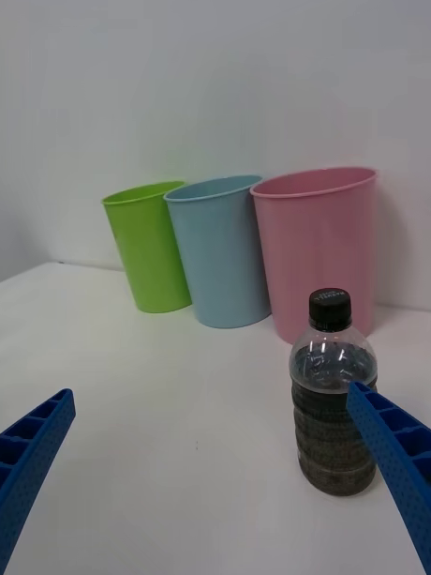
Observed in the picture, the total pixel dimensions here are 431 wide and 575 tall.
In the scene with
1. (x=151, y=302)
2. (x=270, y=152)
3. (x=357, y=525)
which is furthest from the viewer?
(x=151, y=302)

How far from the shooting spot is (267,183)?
1.790 ft

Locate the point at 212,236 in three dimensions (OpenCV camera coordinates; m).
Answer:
(-0.005, -0.074, 0.545)

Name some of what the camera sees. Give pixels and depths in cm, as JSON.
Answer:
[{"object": "bottle", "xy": [334, 401], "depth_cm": 27.5}]

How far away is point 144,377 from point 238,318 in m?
0.177

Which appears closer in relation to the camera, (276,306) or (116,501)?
(116,501)

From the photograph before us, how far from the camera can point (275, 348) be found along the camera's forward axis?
0.538 metres

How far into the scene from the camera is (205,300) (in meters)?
0.607

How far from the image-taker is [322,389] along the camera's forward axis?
275mm

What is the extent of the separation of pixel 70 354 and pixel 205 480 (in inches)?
14.43

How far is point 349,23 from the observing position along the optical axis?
0.465 meters

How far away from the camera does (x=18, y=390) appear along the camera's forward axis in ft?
1.808

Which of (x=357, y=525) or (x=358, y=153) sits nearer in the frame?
(x=357, y=525)

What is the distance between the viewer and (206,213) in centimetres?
52.8

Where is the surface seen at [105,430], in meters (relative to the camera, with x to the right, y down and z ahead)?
(-0.134, 0.174, 0.444)

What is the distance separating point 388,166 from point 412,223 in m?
0.087

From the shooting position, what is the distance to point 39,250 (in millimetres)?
1194

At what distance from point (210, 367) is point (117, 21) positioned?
62.3 centimetres
